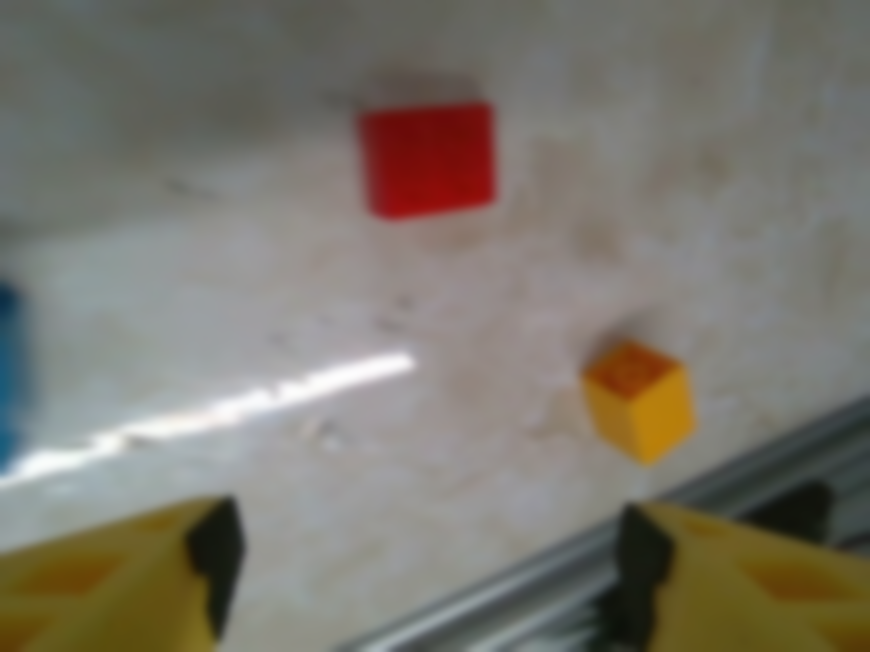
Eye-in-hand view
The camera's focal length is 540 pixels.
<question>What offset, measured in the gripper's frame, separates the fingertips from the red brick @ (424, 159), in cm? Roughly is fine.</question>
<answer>0 cm to the left, 5 cm up, 10 cm forward.</answer>
